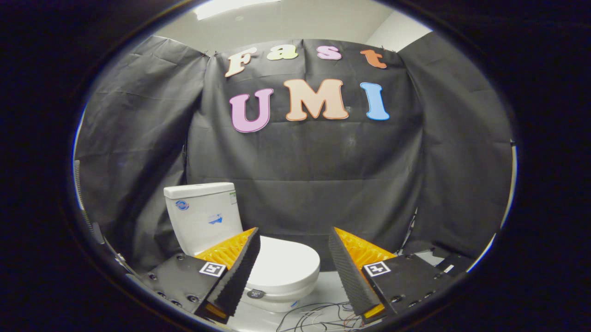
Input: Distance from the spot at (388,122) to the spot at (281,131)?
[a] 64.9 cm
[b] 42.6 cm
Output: [a]
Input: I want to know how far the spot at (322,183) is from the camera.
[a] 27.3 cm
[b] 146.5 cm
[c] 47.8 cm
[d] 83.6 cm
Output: [d]
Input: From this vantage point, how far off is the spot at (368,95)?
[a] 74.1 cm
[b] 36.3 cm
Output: [a]
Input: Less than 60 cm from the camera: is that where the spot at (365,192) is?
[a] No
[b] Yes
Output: [a]
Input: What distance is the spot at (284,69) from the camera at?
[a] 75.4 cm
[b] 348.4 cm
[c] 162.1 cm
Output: [a]
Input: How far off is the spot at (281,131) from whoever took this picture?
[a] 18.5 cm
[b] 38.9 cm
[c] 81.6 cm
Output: [c]
